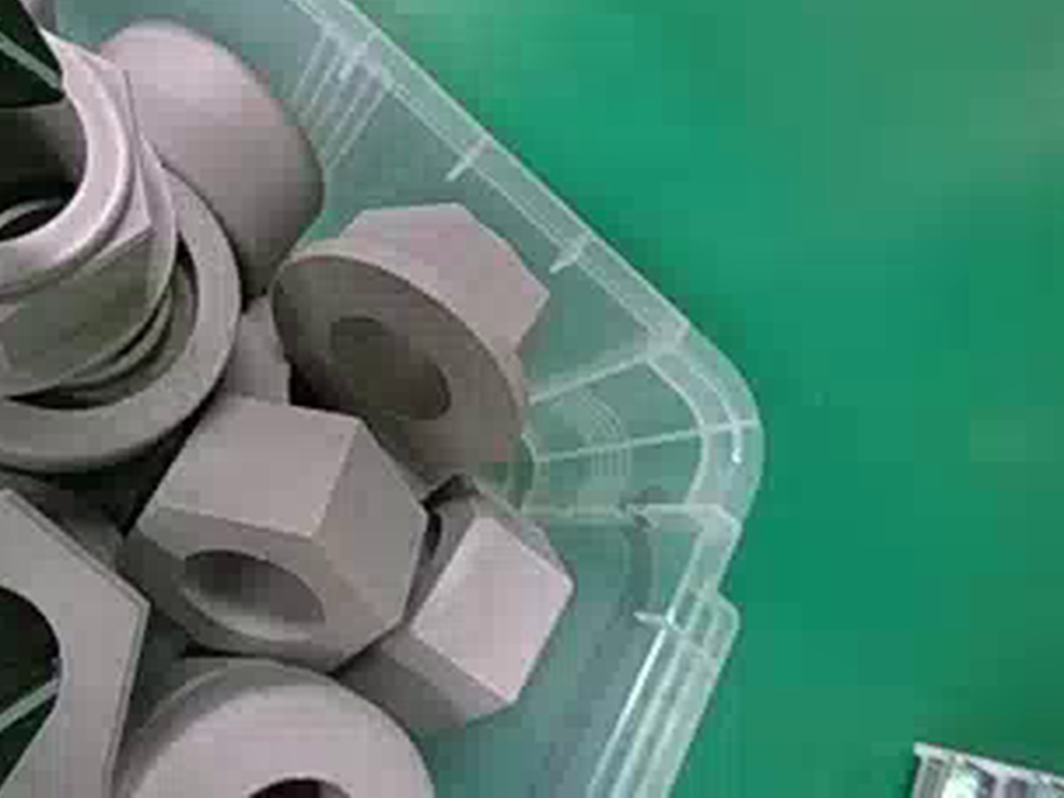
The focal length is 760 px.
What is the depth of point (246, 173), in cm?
25.3
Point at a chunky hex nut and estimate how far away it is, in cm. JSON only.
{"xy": [271, 547], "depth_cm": 22.3}
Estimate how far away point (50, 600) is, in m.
0.20
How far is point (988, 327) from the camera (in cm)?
57.6
